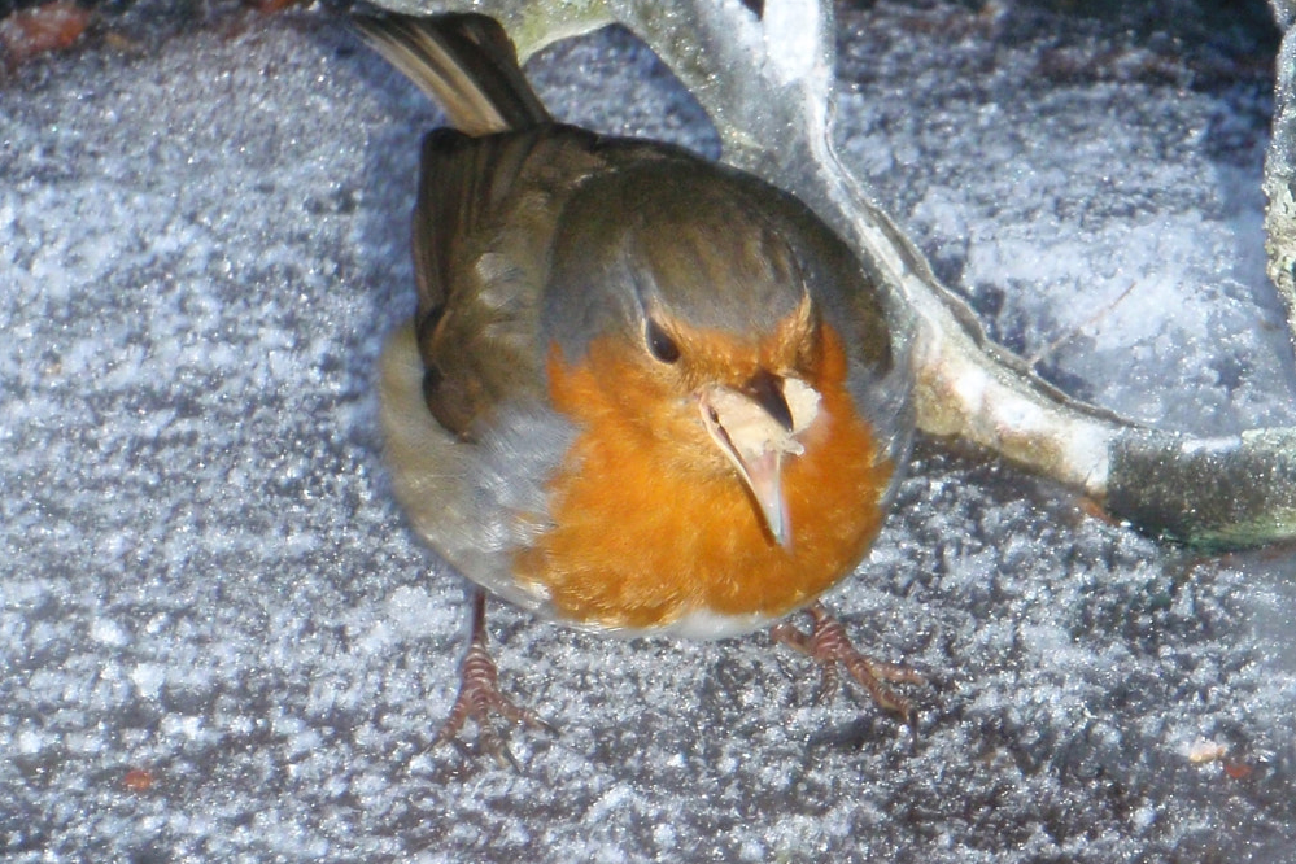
At full length, the robin measures close to 5 inches.
The physical width of the robin comes out to 3 inches.
Comparing the robin with the leaf-shaped sculpture at x=773, y=108, the object at greater depth is the leaf-shaped sculpture.
The distance separating the robin at x=631, y=382 and the leaf-shaped sculpture at x=773, y=108 is roughly 4 inches.
